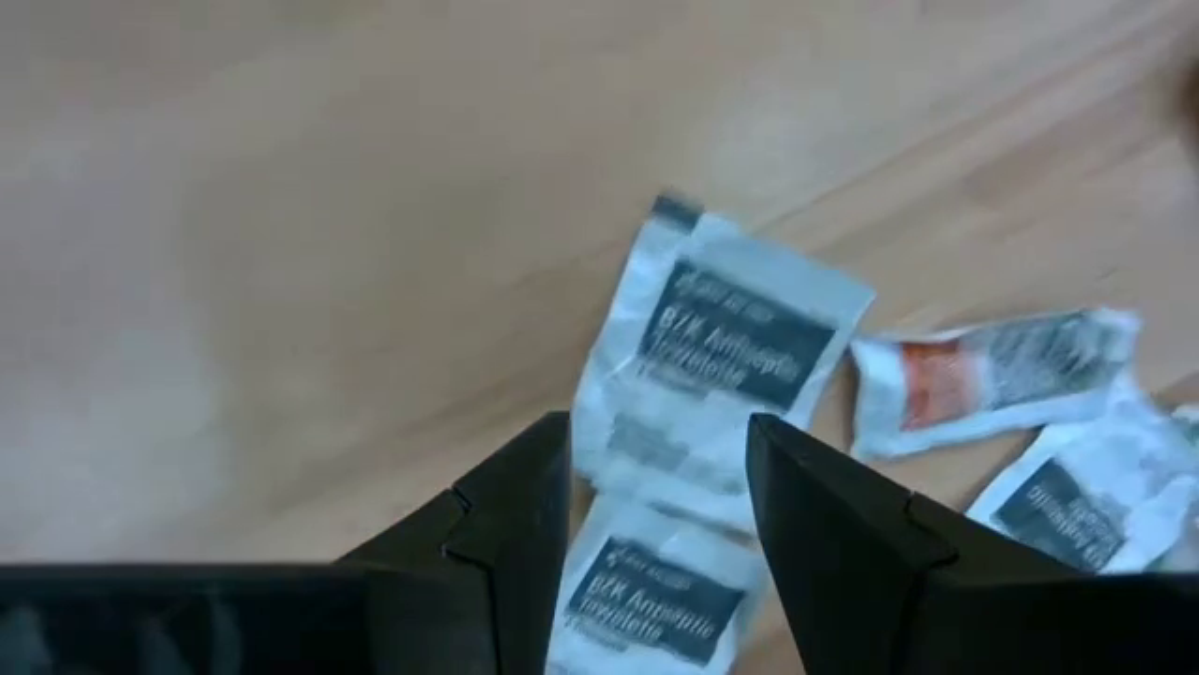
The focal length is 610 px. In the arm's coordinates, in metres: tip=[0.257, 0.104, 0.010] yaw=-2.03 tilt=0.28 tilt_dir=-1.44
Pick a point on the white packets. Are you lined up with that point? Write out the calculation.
White packets: at (722, 366)
Where the gripper would land: (638, 427)
Error right in the image ≈ 0.017 m
Error up in the image ≈ 0.012 m
Image right, in the arm's axes = (cos(yaw), sin(yaw)) = (cos(-2.03), sin(-2.03)) = (-0.443, -0.896)
Image up, in the arm's axes = (-sin(yaw), cos(yaw)) = (0.896, -0.443)
Move = error right × image right + error up × image up = 0.017 × (-0.443, -0.896) + 0.012 × (0.896, -0.443) = (0.003, -0.021) m
Goal = tip + move = (0.257, 0.104) + (0.003, -0.021) = (0.260, 0.083) m
Distance to move = √(0.003² + (-0.021)²) = 0.021 m
Lined up (within 0.02 m)? 0.021 ≥ 0.02, so no
